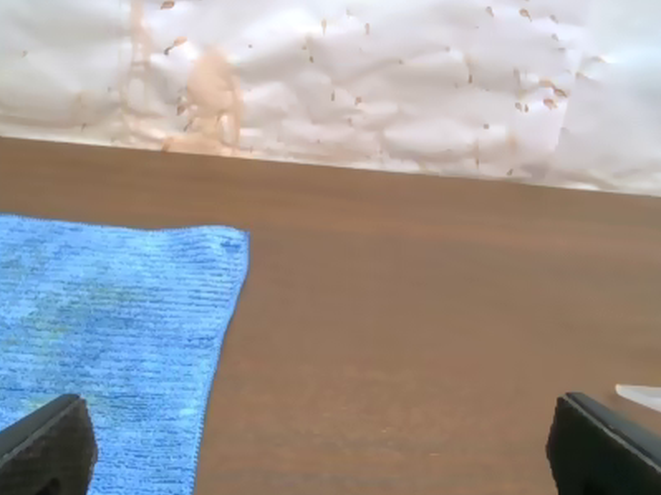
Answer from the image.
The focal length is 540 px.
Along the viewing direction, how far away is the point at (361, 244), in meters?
I'd estimate 0.484 m.
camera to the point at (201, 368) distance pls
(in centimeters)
About 33.4 cm.
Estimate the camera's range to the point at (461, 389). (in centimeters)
34.7 cm.
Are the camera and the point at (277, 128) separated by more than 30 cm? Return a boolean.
true
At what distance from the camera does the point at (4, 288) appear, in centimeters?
The camera is 37.4 cm from the point at (4, 288).
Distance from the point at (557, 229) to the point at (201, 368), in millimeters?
~390 mm
